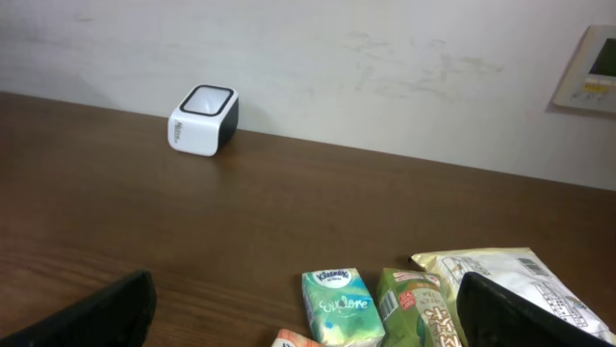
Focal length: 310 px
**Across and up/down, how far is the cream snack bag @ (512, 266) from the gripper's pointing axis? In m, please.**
right 0.198 m; down 0.134 m

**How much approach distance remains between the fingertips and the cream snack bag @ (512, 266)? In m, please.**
0.163 m

